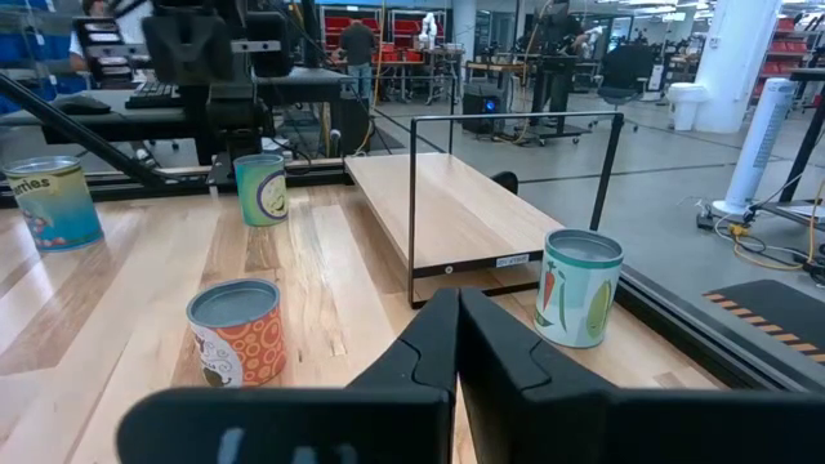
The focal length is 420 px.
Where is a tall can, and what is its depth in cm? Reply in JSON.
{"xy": [259, 168], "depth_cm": 54.5}
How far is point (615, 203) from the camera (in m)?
3.190
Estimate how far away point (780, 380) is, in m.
0.295
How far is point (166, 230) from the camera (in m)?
0.558
